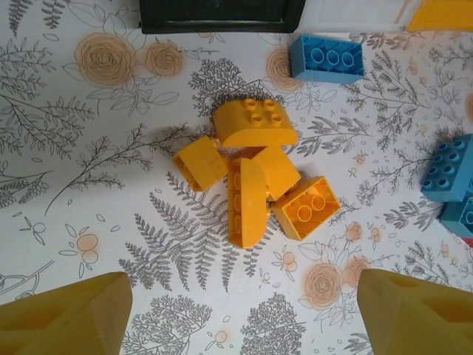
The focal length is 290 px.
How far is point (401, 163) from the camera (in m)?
0.30
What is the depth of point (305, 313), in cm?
24.7
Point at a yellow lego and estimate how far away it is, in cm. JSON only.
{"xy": [248, 122], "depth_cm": 21.0}
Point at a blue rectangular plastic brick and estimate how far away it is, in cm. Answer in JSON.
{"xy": [319, 58], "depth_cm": 24.7}
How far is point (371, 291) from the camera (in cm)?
8.5
